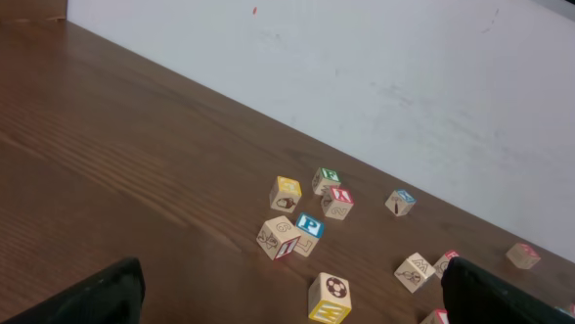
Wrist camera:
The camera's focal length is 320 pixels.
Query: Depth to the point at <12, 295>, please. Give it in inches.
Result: 8.4 in
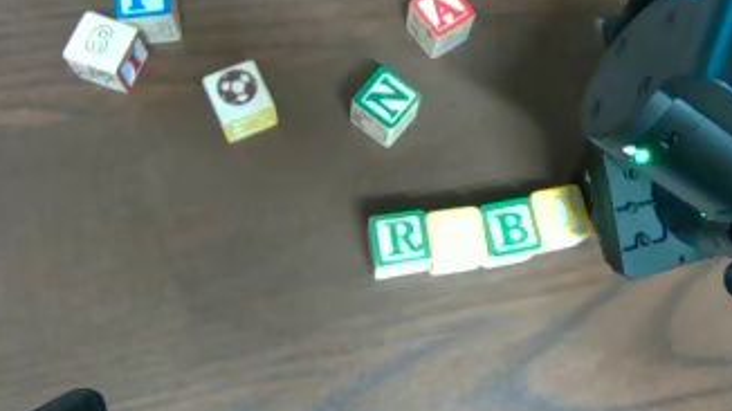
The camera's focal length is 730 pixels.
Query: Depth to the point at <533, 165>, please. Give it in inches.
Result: 17.3 in
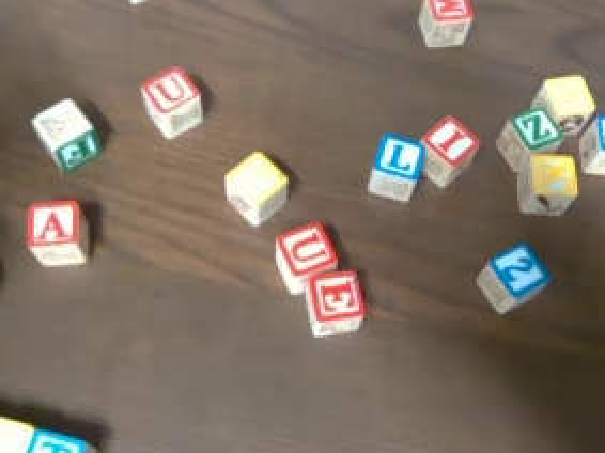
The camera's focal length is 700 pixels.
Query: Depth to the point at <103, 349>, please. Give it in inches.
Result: 16.8 in
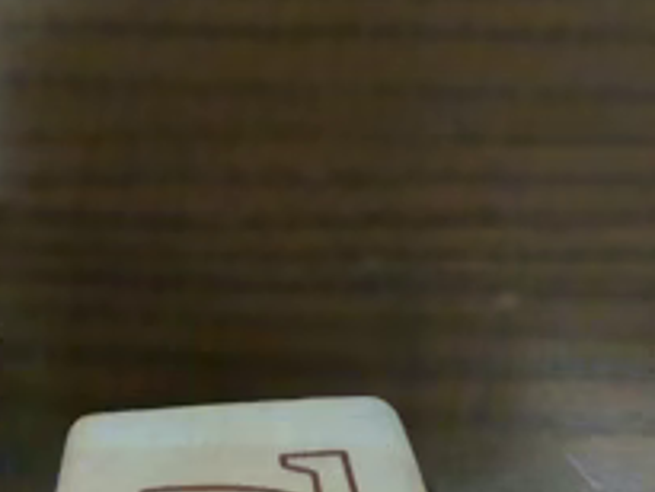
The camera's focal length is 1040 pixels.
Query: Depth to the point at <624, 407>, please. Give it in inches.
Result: 4.3 in
